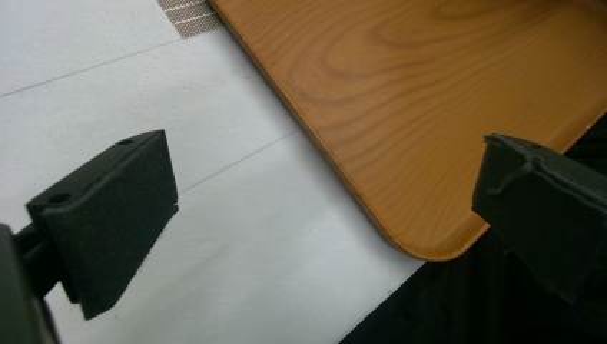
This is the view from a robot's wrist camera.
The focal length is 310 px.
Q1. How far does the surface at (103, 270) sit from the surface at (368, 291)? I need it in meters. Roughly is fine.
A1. 0.13m

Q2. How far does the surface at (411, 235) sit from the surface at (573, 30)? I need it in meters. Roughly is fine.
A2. 0.29m

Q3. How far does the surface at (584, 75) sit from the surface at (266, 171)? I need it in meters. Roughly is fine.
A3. 0.30m

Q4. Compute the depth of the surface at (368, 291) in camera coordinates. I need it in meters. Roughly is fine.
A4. 0.16m

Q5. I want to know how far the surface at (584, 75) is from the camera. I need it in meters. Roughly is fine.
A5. 0.28m

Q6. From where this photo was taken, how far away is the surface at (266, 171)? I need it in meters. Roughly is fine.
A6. 0.18m

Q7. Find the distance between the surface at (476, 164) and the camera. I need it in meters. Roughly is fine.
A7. 0.21m

